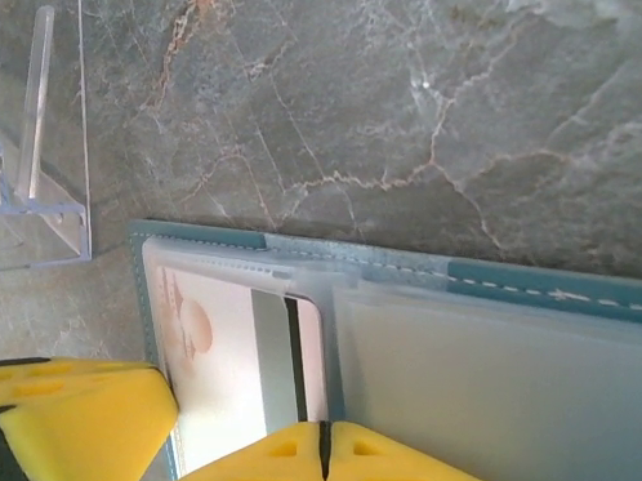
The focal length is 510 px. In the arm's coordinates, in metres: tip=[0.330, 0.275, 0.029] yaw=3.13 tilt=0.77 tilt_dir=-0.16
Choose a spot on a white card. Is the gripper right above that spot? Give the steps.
White card: at (221, 353)
Spot straight below the gripper: (368, 420)
Gap right in the image: about -0.032 m
Gap up in the image: about 0.007 m
Image right, in the arm's axes = (cos(yaw), sin(yaw)) = (cos(3.13), sin(3.13)) = (-1.000, 0.012)
Image up, in the arm's axes = (-sin(yaw), cos(yaw)) = (-0.012, -1.000)
Move = gap right * image right + gap up * image up = -0.032 * (-1.000, 0.012) + 0.007 * (-0.012, -1.000) = (0.032, -0.007) m
Target = tip + move = (0.330, 0.275) + (0.032, -0.007) = (0.362, 0.268) m
Length of the move = sqrt(0.032^2 + (-0.007)^2) = 0.033 m
Lined up (within 0.02 m)? 0.033 >= 0.02, so no
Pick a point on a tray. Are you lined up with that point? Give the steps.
Tray: at (27, 186)
Spot straight below the gripper: (368, 420)
Gap right in the image: about -0.164 m
Gap up in the image: about 0.025 m
Image right, in the arm's axes = (cos(yaw), sin(yaw)) = (cos(3.13), sin(3.13)) = (-1.000, 0.012)
Image up, in the arm's axes = (-sin(yaw), cos(yaw)) = (-0.012, -1.000)
Move = gap right * image right + gap up * image up = -0.164 * (-1.000, 0.012) + 0.025 * (-0.012, -1.000) = (0.164, -0.027) m
Target = tip + move = (0.330, 0.275) + (0.164, -0.027) = (0.494, 0.248) m
Length of the move = sqrt(0.164^2 + (-0.027)^2) = 0.166 m
Lined up (within 0.02 m)? 0.166 >= 0.02, so no
